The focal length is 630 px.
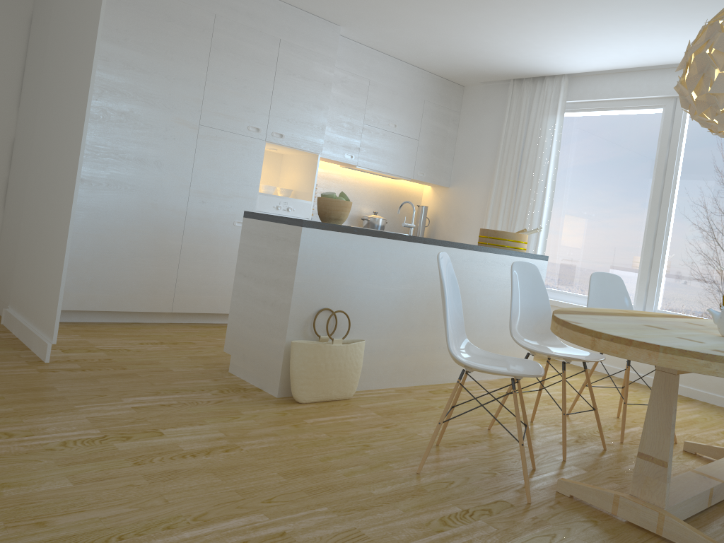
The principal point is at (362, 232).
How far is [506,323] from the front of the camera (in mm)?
4608

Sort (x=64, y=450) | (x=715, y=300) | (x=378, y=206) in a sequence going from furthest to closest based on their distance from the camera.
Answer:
(x=378, y=206)
(x=715, y=300)
(x=64, y=450)

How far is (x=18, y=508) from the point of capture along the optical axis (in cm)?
181

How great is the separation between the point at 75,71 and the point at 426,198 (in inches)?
177

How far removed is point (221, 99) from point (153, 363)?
219 cm

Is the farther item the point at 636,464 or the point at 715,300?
the point at 715,300

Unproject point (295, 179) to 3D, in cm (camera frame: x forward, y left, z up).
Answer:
(581, 62, 48)

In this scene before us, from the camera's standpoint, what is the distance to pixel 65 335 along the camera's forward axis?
13.0ft

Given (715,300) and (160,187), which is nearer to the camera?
(160,187)

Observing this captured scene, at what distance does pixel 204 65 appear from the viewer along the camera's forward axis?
15.6ft

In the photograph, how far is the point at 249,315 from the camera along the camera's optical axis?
358cm

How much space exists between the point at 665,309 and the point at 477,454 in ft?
10.4

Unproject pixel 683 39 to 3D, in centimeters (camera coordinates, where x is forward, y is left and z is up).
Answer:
(470, -241, 144)

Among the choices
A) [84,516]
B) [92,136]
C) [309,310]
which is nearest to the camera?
[84,516]

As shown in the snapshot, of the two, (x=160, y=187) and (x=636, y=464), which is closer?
(x=636, y=464)

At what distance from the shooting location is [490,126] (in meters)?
6.73

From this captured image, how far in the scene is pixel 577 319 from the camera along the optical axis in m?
2.39

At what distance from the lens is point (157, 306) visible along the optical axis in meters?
4.70

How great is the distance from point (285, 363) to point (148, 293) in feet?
5.91

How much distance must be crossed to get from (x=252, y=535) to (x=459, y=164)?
5581mm

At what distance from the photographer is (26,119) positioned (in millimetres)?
4298

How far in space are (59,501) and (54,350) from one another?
74.8 inches

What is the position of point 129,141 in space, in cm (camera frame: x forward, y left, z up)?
(444, 165, 65)
